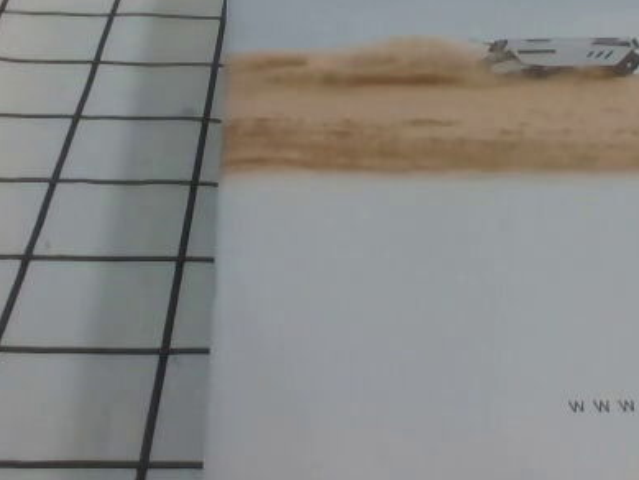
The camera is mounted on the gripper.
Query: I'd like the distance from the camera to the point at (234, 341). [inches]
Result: 9.0 inches
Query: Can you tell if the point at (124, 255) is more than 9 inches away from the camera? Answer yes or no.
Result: yes
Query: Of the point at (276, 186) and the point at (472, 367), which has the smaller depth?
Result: the point at (472, 367)
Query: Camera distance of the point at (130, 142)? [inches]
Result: 14.7 inches
